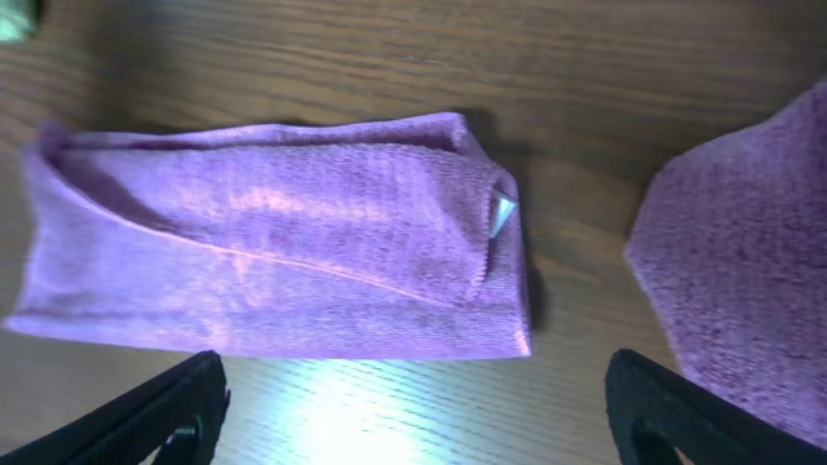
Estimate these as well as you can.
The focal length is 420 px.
Measured at the fingertips, my distance to the purple cloth at pixel <272, 240> is 14.2 cm.
Measured at the fingertips, my distance to the white tag at pixel <504, 202> is 10.5 cm.
